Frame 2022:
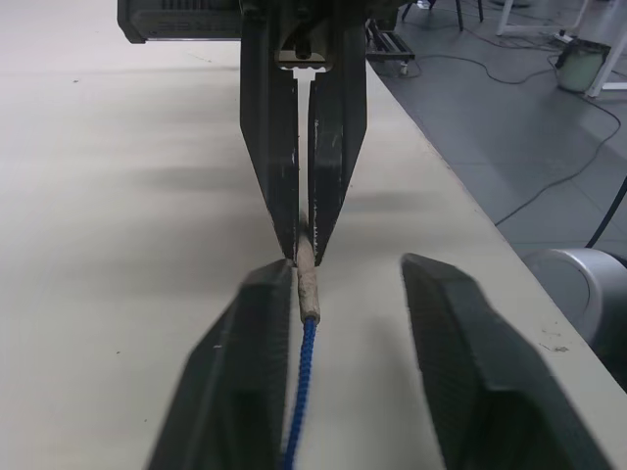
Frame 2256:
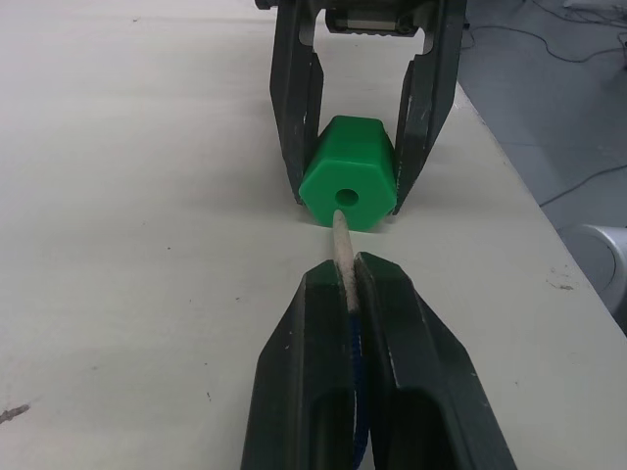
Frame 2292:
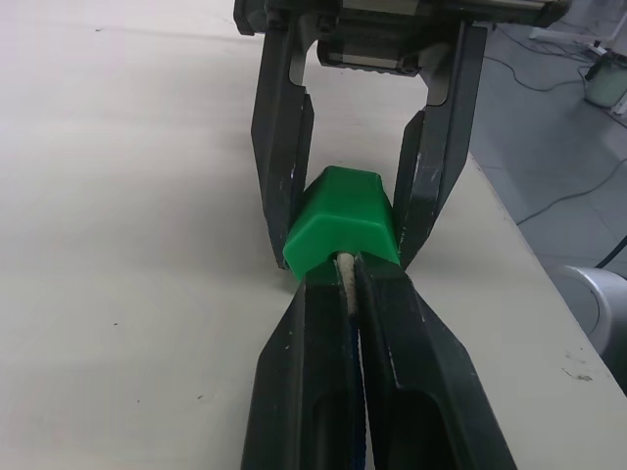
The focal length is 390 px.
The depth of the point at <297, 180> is 110 millimeters.
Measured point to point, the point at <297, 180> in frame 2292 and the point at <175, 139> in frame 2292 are 79 millimeters apart.
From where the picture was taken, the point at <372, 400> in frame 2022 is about 89 millimeters away.
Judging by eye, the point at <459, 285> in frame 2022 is 75 millimeters from the camera.
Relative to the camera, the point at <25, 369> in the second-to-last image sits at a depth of 95 millimeters.
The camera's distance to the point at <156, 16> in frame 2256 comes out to 266 millimeters.
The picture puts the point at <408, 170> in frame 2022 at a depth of 176 millimeters.
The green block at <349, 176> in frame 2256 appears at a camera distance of 119 millimeters.
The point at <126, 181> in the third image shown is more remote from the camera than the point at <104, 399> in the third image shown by 55 millimeters.
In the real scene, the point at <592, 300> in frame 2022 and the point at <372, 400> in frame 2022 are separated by 267 millimeters, point to point.
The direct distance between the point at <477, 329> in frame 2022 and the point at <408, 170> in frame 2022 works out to 121 millimeters.
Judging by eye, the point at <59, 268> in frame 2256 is 116 millimeters from the camera.
